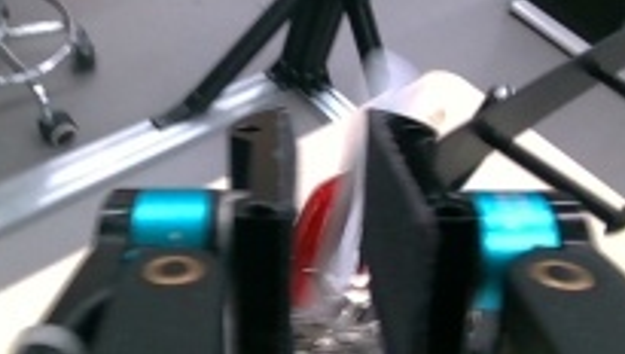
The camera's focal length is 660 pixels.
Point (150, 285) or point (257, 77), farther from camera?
point (257, 77)
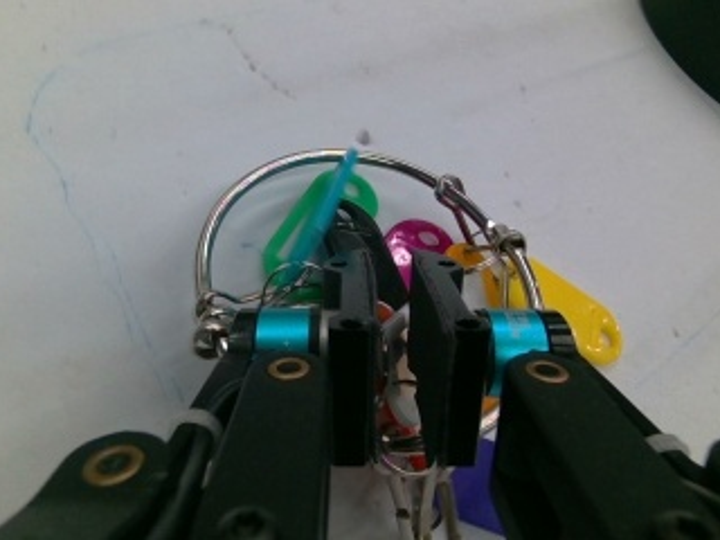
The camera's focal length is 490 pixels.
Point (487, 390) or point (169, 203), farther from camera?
point (169, 203)
